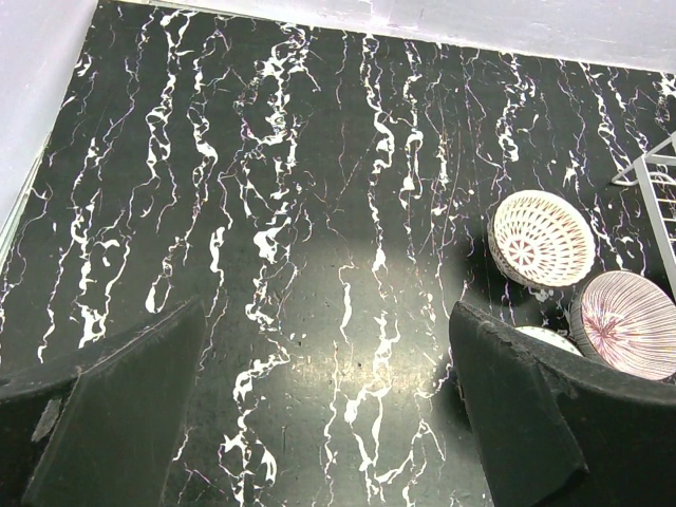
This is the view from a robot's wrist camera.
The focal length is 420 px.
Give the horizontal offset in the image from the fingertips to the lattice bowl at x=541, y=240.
The lateral shift required before the jaws line up with the lattice bowl at x=541, y=240 is 24.1cm right.
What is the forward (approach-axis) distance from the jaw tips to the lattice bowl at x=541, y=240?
The gripper's remaining advance to be level with the lattice bowl at x=541, y=240 is 23.8cm.
